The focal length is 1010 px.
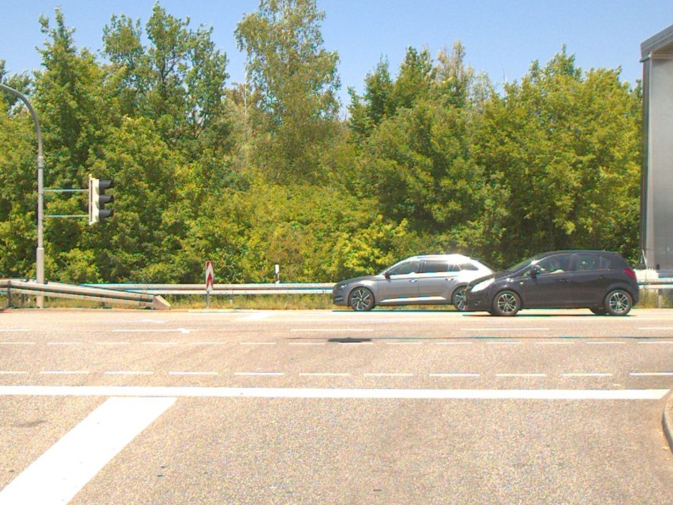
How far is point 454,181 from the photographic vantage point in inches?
1298

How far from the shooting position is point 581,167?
33.2 meters

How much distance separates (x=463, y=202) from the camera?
108ft

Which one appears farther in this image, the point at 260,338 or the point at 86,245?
the point at 86,245

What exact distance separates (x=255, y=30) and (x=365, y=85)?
25.1ft

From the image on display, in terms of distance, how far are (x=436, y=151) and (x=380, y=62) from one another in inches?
244

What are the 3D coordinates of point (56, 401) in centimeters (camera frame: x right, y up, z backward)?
(-243, -123, -873)

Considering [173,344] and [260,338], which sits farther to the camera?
[260,338]

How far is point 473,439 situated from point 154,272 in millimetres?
28678

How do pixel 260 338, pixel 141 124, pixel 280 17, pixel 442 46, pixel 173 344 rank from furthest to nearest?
pixel 442 46
pixel 280 17
pixel 141 124
pixel 260 338
pixel 173 344

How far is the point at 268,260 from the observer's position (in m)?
34.8

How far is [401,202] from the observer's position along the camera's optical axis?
1316 inches

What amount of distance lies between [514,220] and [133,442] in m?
30.8

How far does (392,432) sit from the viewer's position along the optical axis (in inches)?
295

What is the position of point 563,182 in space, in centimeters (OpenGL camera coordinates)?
(720, 214, -3230)

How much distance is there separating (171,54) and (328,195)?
10.5 m

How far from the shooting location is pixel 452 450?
6.90 meters

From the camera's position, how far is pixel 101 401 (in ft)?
29.1

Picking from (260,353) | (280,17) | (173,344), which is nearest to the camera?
(260,353)

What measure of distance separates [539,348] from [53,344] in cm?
665

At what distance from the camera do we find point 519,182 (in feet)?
109

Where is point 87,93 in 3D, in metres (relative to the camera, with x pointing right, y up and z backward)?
(-9.23, 5.62, -36.97)

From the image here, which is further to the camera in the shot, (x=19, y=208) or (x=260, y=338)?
(x=19, y=208)
